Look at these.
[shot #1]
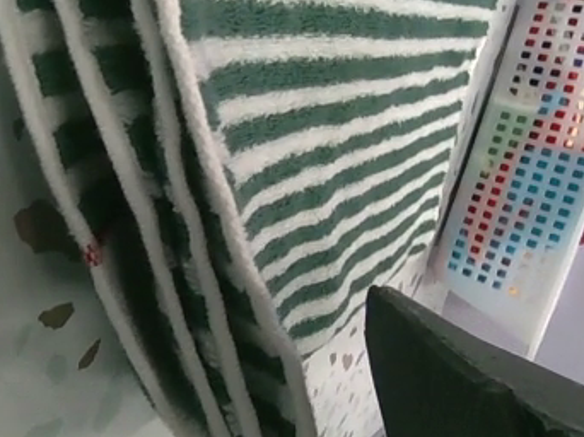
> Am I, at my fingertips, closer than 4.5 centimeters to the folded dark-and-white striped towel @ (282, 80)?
No
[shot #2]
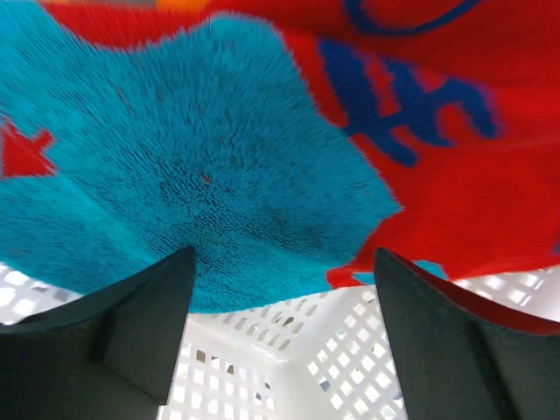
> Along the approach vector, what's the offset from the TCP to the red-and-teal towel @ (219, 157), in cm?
2.0 centimeters
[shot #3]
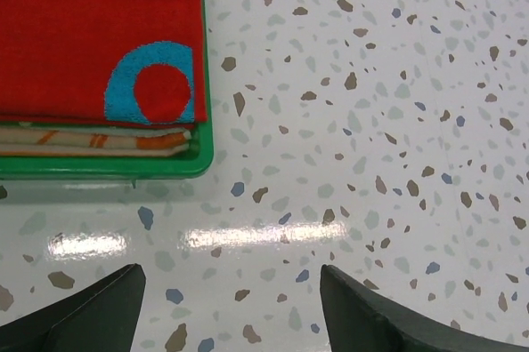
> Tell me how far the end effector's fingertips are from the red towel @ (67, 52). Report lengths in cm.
20.6 centimeters
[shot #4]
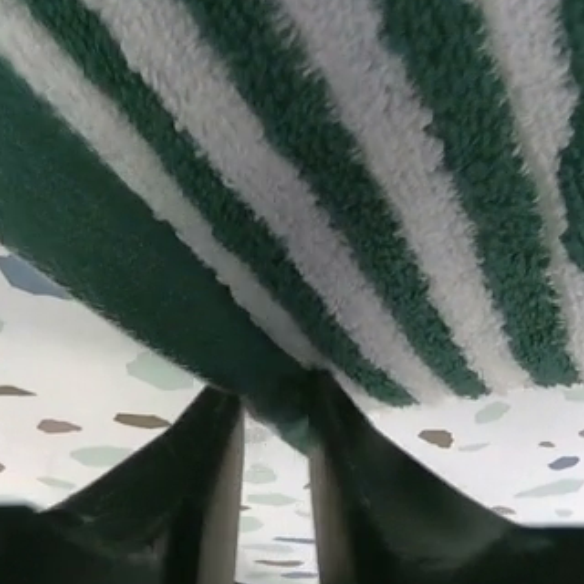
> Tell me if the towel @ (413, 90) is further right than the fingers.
Yes
